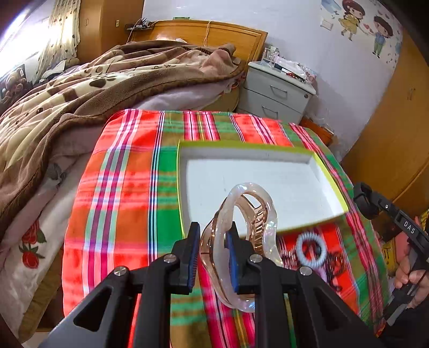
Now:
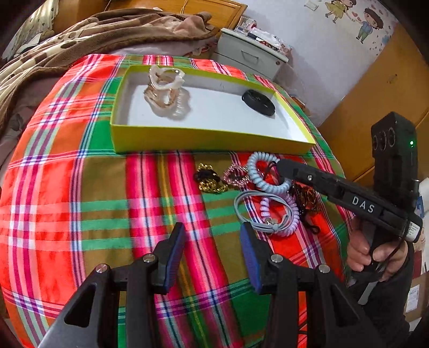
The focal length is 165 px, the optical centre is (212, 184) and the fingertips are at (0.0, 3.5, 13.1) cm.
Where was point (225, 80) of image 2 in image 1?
[270, 149]
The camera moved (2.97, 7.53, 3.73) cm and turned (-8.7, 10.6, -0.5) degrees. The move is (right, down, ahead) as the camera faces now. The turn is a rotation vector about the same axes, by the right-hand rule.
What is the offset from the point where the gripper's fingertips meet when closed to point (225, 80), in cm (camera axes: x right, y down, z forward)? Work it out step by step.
Match in image 1: (270, 149)
Lens distortion: too large to triangulate
Estimated depth: about 24.7 cm
Right of the camera: about 2.3 cm
Down from the camera: about -18.2 cm
From the fingertips = (right, down, depth) - fingertips = (2.3, -18.2, 24.7) - (0.0, 3.5, 13.1) = (2.3, -21.7, 11.6) cm
If I closed now, would that point be between the fingertips? no
